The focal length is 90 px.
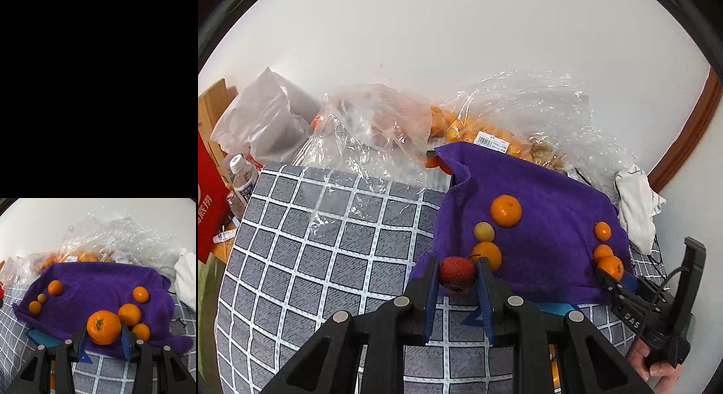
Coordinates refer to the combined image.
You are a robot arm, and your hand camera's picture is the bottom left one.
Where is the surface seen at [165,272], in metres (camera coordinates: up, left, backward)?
(0.081, -0.216, -0.238)

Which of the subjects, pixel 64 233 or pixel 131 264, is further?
pixel 64 233

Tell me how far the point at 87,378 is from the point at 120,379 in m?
0.052

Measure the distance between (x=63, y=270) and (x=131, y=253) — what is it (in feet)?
0.720

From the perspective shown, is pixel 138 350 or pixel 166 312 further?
pixel 166 312

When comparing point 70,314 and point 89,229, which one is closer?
point 70,314

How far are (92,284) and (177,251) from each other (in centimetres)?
32.9

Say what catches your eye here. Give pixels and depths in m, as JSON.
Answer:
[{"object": "large stemmed orange mandarin", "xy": [104, 327], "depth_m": 0.094}]

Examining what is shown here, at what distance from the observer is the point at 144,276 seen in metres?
0.210

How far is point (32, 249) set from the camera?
411mm

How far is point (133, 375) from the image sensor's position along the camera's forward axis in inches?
3.83

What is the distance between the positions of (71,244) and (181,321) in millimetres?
426

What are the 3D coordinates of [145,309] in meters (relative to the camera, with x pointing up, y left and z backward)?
(-0.026, -0.095, -0.170)

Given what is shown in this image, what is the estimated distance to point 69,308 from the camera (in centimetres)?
19.5

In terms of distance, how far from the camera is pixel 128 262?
0.829 ft

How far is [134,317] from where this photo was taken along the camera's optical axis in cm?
13.8

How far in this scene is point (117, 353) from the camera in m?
0.109

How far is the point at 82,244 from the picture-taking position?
1.028ft
